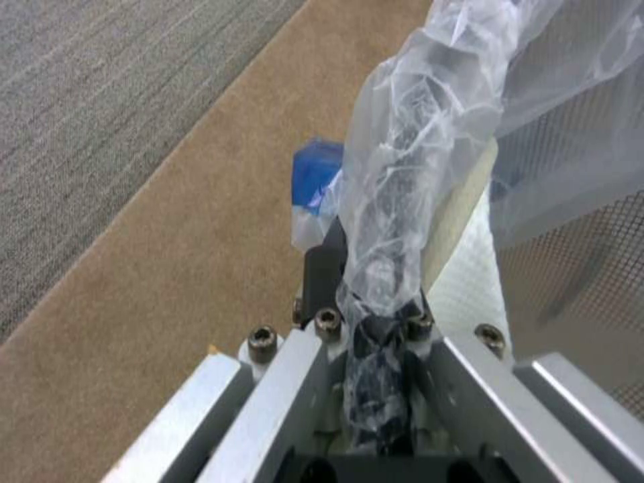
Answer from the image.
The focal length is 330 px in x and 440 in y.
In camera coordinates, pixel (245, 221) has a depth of 21 inches.
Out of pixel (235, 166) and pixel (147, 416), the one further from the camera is pixel (235, 166).
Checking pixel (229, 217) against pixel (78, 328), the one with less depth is pixel (78, 328).
